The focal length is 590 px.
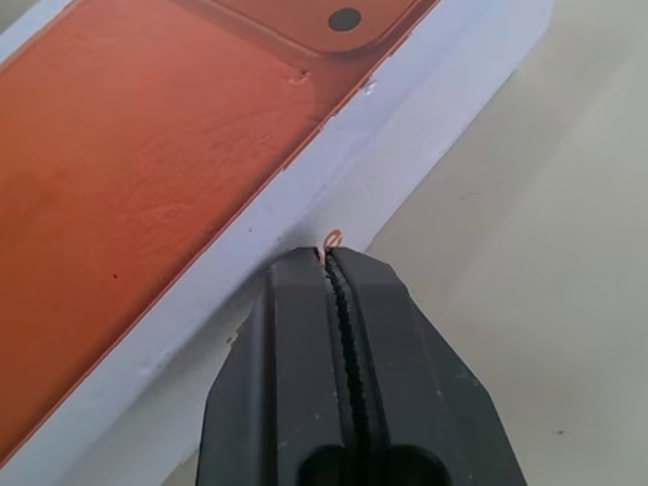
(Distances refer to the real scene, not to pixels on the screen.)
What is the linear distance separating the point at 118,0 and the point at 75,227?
0.191 ft

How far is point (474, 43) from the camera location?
108 mm

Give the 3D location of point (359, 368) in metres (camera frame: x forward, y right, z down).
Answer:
(0.068, 0.004, 0.014)

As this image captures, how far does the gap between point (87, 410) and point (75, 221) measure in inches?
1.34

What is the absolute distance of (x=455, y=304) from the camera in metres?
0.131

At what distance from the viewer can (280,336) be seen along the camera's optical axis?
69 mm

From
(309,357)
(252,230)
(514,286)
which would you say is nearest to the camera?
(309,357)

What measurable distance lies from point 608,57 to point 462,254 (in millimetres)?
64

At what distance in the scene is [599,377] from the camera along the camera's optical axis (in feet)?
0.400

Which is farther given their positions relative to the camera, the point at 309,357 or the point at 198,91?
the point at 198,91

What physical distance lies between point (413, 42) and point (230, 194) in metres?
0.042

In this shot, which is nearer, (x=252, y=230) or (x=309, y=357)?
(x=309, y=357)

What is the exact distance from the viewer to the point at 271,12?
115mm

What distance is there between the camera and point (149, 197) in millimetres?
99

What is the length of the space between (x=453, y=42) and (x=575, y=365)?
0.069m

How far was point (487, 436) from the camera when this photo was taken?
6.2cm

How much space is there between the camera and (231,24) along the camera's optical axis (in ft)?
0.380

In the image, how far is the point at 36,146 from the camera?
11.0cm

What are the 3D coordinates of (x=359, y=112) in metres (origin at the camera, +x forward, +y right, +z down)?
(0.099, 0.006, -0.022)

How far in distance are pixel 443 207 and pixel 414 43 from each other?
0.150 ft

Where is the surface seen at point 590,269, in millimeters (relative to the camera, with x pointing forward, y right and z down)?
(131, 57, 6)

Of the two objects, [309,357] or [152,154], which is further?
[152,154]

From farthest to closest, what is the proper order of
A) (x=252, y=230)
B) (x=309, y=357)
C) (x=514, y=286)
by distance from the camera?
(x=514, y=286), (x=252, y=230), (x=309, y=357)
